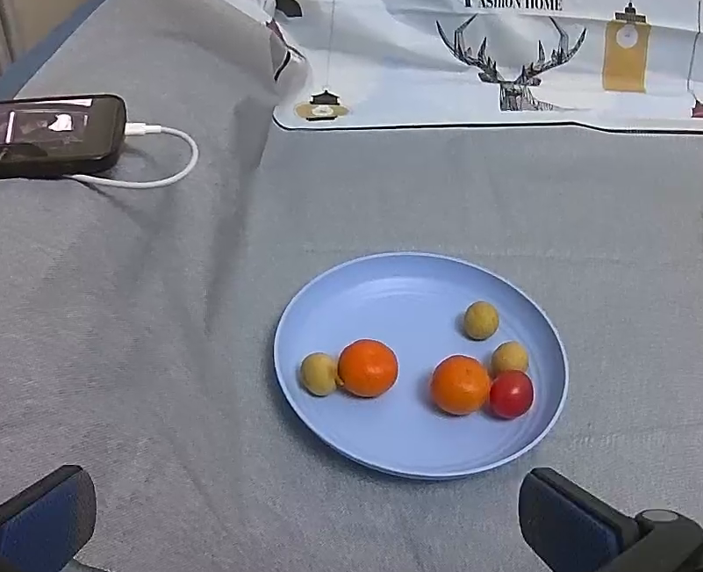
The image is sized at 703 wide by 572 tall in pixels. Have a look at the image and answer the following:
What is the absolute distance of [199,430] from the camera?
0.354 meters

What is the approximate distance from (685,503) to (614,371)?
117 mm

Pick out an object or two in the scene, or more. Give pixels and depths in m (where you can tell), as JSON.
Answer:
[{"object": "grey cloth", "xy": [68, 273], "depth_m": 0.311}, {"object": "white cable", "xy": [194, 154]}, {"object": "phone", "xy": [2, 141], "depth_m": 0.343}, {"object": "blue plate", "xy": [401, 291], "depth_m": 0.496}]

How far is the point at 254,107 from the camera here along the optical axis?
56.6 cm

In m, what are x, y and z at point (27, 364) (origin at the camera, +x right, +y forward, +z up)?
(-0.146, 0.268, -0.034)

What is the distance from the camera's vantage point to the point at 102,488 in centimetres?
27.0

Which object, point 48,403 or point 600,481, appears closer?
point 48,403

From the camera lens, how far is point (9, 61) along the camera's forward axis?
94.4 cm

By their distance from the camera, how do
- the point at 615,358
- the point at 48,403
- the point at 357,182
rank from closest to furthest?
1. the point at 48,403
2. the point at 615,358
3. the point at 357,182

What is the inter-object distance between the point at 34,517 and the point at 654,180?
67.5 centimetres

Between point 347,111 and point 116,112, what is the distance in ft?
1.260

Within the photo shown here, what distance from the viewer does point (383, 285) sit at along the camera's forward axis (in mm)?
496

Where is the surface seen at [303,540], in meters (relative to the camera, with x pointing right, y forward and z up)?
(-0.026, 0.348, -0.143)

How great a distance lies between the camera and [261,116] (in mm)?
586

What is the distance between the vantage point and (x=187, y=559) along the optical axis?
28.2cm

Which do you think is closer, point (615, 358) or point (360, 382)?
point (360, 382)

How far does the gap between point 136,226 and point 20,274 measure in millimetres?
93

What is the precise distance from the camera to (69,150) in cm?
34.6
